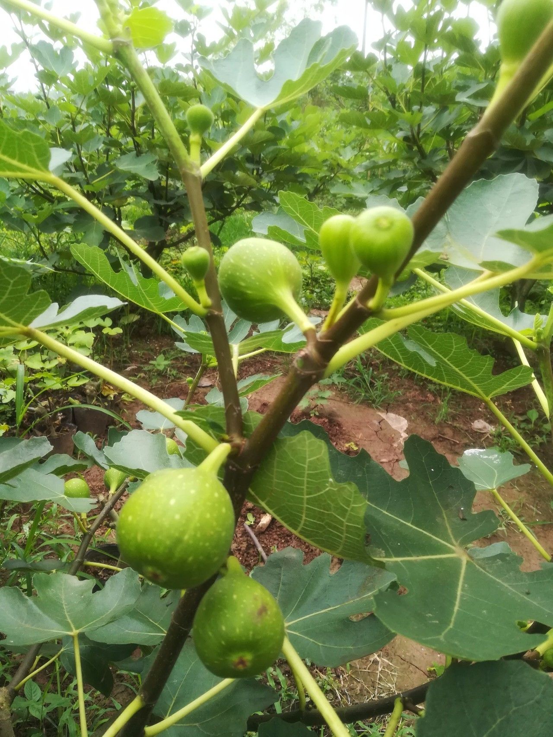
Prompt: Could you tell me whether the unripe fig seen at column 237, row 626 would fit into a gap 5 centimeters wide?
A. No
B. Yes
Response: B.

